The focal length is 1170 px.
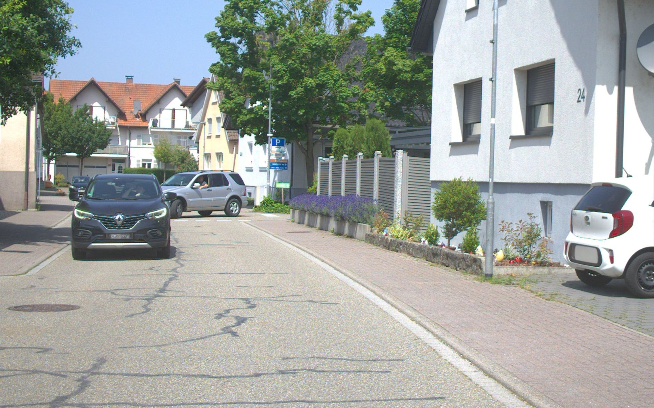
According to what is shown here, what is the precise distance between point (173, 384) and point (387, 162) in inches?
806

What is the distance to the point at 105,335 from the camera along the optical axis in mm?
10892

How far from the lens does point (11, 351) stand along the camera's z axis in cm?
1005

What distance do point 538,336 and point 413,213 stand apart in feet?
51.3

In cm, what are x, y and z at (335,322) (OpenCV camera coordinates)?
(11, 127, 1214)

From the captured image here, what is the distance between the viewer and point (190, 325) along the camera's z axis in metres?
11.8

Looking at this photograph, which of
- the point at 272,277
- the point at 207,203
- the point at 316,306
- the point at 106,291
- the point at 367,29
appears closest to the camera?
the point at 316,306

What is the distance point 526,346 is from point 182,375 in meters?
3.19

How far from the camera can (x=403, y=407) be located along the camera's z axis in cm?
782

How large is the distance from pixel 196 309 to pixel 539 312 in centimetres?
381

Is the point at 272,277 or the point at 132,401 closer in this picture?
the point at 132,401

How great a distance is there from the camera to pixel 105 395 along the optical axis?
811 cm

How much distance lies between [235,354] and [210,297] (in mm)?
4312

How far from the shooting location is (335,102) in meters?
51.9

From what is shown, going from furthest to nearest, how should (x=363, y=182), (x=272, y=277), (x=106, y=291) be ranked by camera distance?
(x=363, y=182) > (x=272, y=277) > (x=106, y=291)

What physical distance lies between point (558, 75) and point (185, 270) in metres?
7.06

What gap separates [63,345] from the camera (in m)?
10.3

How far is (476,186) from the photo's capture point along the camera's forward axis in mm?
21178

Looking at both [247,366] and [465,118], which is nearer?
[247,366]

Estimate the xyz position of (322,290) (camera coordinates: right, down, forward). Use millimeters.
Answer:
(-38, 1181, 15241)

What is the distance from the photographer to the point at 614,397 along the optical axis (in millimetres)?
8172

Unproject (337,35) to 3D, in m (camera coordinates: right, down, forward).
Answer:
(0.53, -6.84, 48.94)
